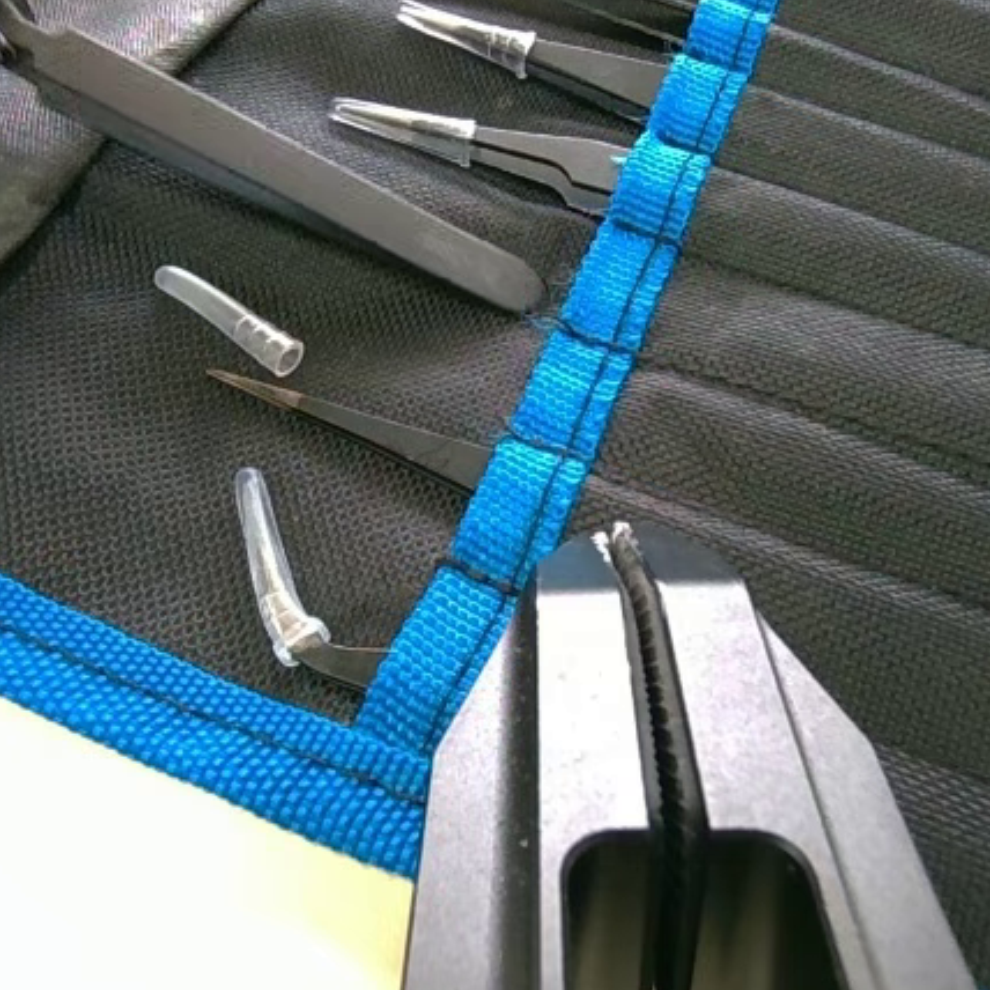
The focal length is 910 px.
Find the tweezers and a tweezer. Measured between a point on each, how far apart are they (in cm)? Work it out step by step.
Tweezers: pixel (614, 82), depth ≈ 15.0 cm
Tweezer: pixel (574, 165), depth ≈ 14.1 cm
Gap across the image ≈ 1.9 cm
Depth gap = 15.0 - 14.1 = 0.9 cm
Straight-line distance = √(gap across the image² + depth gap²) = √(1.9² + 0.9²) = 2.1 cm
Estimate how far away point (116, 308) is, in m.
0.127
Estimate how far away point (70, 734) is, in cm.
10.5
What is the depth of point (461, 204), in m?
0.137
